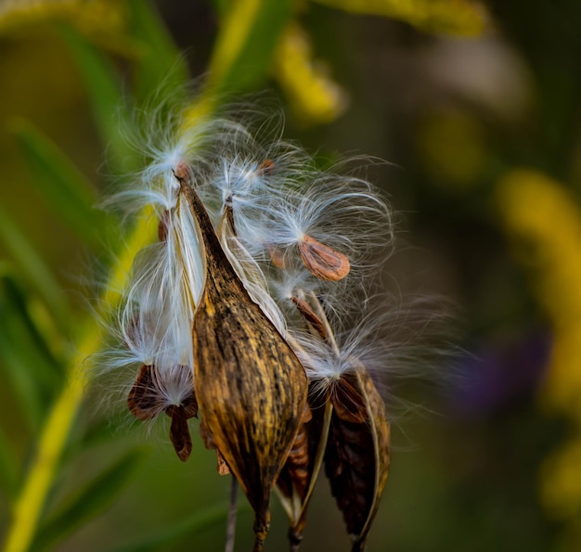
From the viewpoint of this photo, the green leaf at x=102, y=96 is 22 centimeters away.
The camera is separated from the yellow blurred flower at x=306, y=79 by 22 centimeters.
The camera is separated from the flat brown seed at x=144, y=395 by 15 centimeters.
